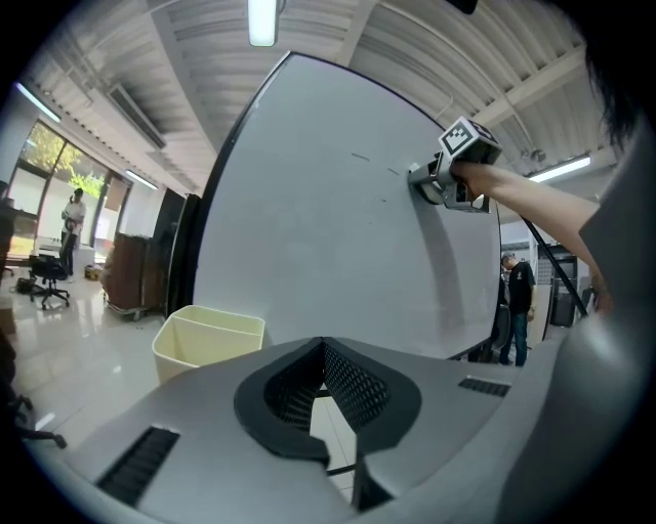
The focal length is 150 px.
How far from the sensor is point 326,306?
0.265 meters

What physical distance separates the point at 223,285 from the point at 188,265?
0.222ft

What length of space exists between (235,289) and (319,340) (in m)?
0.184

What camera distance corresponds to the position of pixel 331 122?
0.904ft

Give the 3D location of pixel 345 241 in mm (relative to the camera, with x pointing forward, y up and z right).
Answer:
(278, 37, 33)

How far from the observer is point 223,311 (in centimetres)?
21.0

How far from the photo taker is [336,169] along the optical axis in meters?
0.276

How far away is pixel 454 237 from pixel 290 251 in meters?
0.476

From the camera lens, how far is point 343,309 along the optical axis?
0.275 metres

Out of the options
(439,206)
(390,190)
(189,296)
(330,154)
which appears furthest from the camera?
(439,206)

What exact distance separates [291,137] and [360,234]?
9.27 inches

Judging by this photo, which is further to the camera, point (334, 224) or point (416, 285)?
point (416, 285)

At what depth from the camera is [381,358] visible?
2.86 inches

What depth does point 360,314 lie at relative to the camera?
0.285 m

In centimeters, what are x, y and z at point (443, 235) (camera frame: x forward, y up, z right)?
(37.3, 7.1, 32.4)

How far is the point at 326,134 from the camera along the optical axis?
27.1cm

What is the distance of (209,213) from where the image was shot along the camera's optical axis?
0.683 ft

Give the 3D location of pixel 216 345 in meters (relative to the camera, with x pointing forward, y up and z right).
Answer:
(0.146, -0.100, -0.131)

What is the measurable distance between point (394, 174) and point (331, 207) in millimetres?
191

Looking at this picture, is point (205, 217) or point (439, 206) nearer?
point (205, 217)

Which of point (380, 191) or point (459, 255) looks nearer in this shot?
point (380, 191)

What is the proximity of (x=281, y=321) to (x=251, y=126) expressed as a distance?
37.2 cm

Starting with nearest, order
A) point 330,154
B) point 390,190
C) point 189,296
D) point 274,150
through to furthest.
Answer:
point 189,296 < point 274,150 < point 330,154 < point 390,190
